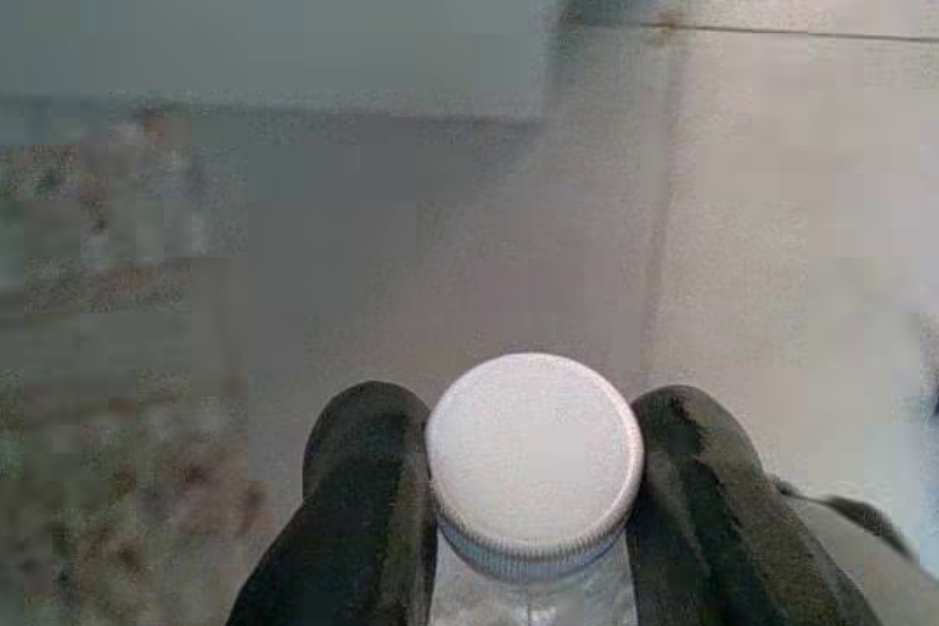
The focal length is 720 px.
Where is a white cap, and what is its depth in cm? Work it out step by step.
Location: (532, 436)
Edges: (521, 353), (553, 575)
Apparent size = sqrt((553 - 521)^2 + (575 - 353)^2) = 224 px
Actual size: about 2.8 cm
Depth = focal length * actual size / apparent size = 720 * 2.8 / 224 = 9.0 cm
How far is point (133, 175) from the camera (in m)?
0.649
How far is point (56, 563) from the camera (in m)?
0.708
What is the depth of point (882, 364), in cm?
60.3
